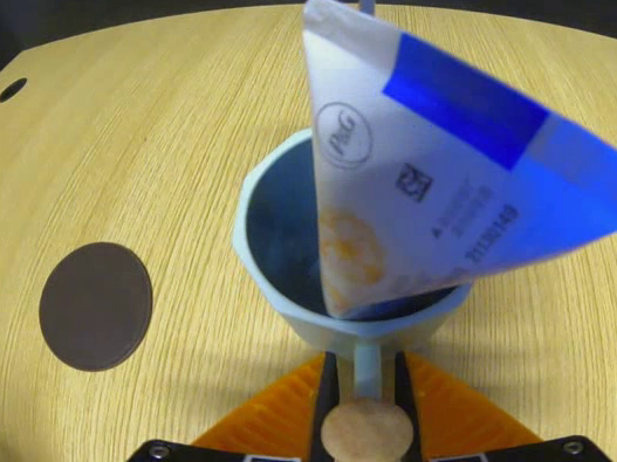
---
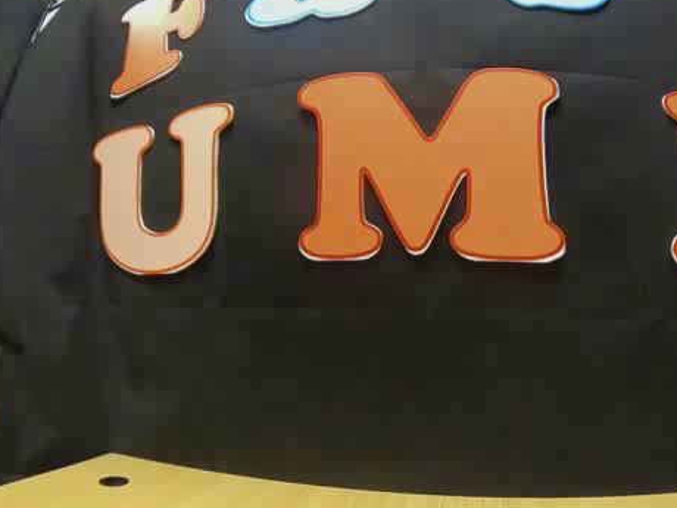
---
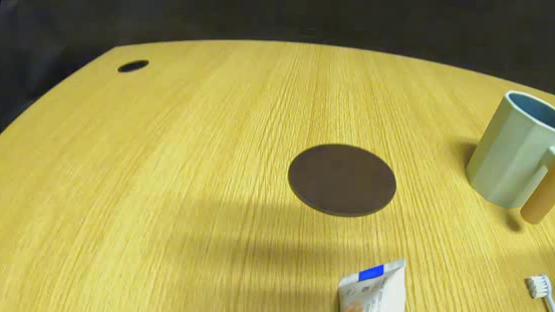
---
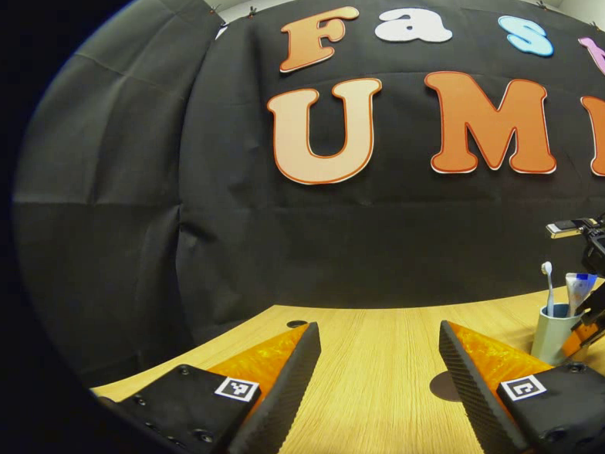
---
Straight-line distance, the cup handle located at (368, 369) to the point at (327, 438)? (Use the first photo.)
2.7 centimetres.
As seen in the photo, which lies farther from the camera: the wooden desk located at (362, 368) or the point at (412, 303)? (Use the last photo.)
The point at (412, 303).
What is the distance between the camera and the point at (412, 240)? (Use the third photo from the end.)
59.4 centimetres.
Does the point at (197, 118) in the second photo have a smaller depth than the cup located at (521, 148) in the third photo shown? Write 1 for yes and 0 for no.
0
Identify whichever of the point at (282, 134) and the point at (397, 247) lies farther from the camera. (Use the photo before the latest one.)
The point at (282, 134).
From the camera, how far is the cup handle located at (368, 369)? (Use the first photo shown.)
10.3 centimetres.
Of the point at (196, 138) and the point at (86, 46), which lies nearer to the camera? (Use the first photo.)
The point at (196, 138).
